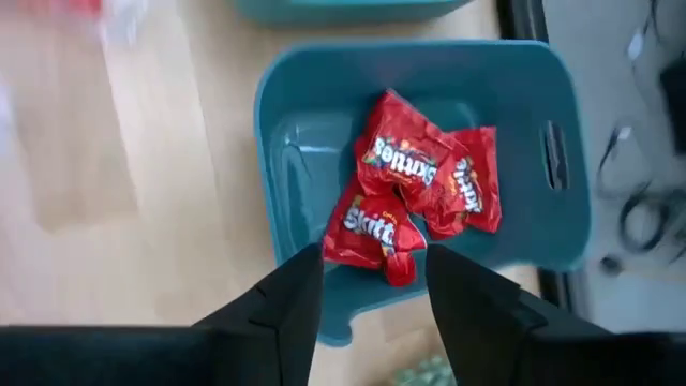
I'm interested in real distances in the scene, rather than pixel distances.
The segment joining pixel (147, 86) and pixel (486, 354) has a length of 22.3 centimetres.
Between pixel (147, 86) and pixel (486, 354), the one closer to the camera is pixel (486, 354).
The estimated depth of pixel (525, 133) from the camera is 25.2 centimetres.
